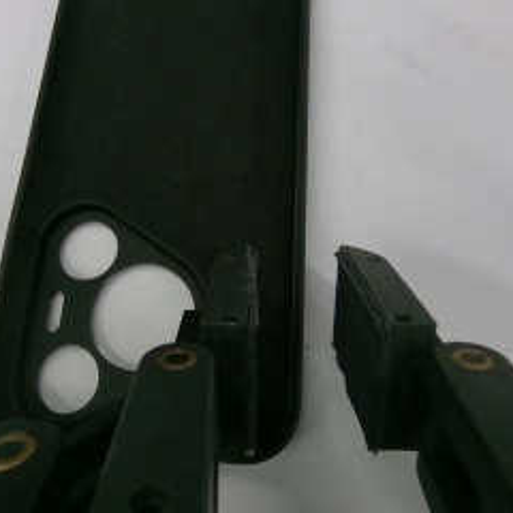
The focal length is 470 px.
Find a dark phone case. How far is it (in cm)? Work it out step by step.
Pixel: (167, 148)
Edge pixels: (11, 225), (301, 232)
Apparent size = √((301 − 11)² + (232 − 225)²) = 290 px
Real size ≈ 8.3 cm
Depth = focal length × real size / apparent size = 470 × 8.3 / 290 = 13.5 cm
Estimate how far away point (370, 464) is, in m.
0.112
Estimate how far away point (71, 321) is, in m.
0.125
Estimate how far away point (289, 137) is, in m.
0.135
